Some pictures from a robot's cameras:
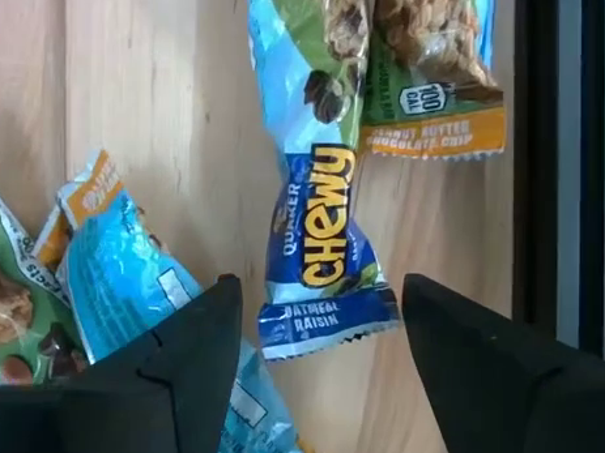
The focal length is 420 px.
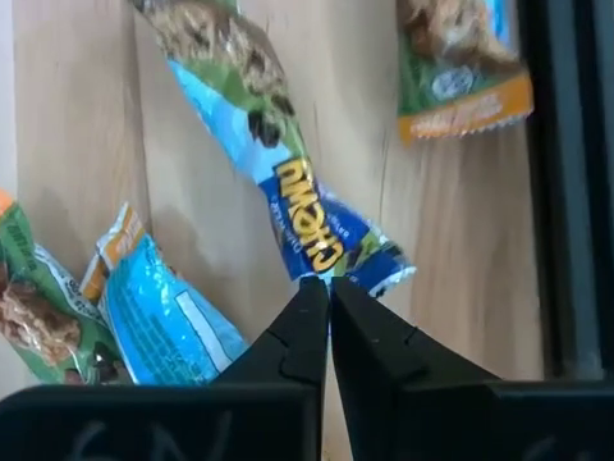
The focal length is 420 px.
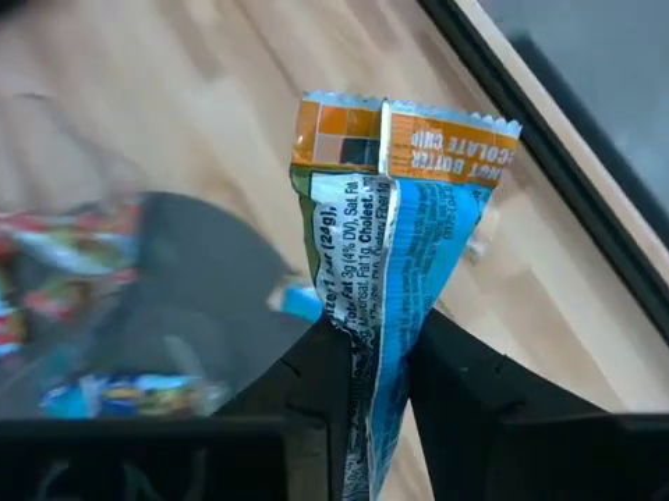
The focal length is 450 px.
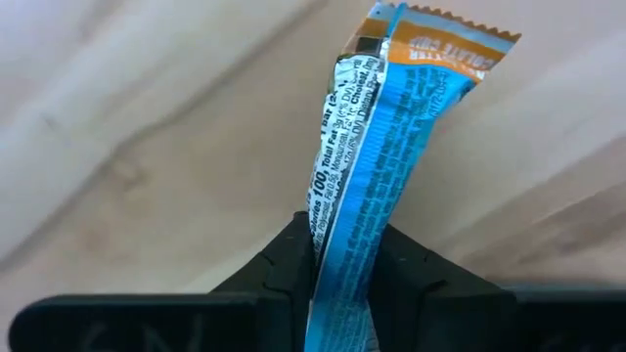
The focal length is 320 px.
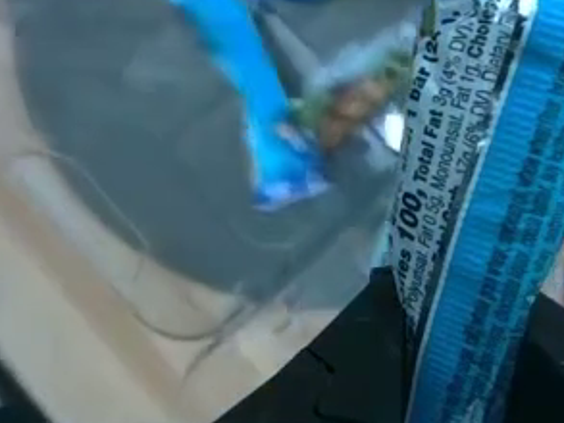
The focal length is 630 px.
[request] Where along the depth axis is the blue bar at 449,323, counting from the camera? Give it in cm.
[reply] The depth is 8.0 centimeters.
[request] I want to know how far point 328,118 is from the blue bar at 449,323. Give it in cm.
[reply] Roughly 25.3 centimeters.
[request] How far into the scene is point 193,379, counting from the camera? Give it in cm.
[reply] I'd say 40.8 centimeters.
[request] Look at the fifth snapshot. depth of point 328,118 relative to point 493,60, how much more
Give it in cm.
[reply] Just about 25.5 centimeters.
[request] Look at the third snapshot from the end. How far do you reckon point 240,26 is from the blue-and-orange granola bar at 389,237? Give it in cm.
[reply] They're about 43.2 centimeters apart.
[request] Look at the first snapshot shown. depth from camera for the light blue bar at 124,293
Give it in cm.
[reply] About 9.7 centimeters from the camera.
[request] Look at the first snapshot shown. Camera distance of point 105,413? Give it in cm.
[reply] 4.0 centimeters or so.
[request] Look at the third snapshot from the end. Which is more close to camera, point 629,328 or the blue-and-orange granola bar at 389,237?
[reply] The blue-and-orange granola bar at 389,237 is the nearer one.
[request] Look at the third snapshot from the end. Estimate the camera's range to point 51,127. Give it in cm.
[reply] It's roughly 46.9 centimeters from the lens.
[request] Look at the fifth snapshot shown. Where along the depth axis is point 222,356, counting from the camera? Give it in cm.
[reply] It's 39.9 centimeters away.
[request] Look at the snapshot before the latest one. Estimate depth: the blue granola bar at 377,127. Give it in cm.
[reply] 7.1 centimeters, roughly.
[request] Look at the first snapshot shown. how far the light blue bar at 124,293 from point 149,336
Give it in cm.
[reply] It comes to 3.0 centimeters.
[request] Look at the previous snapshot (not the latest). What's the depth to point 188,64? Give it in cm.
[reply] Roughly 10.8 centimeters from the viewpoint.
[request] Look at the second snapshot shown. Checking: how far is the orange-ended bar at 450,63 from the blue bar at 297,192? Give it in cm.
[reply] Estimated: 5.7 centimeters.
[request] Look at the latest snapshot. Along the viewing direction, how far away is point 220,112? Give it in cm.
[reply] It's 36.8 centimeters away.
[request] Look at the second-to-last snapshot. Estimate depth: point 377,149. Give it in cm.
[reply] Estimated at 7.2 centimeters.
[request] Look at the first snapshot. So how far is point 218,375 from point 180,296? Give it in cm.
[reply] Somewhere around 2.6 centimeters.
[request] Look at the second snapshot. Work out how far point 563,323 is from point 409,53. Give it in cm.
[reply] About 9.5 centimeters, straight-line.
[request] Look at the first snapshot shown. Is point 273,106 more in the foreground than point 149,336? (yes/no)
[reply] No.
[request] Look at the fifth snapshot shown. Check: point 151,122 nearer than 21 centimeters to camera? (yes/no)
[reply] No.
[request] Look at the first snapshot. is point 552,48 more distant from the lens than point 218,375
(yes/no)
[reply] Yes.
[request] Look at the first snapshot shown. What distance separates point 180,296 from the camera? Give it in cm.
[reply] 10.0 centimeters from the camera.
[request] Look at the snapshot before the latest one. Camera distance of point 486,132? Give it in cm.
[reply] The depth is 10.1 centimeters.
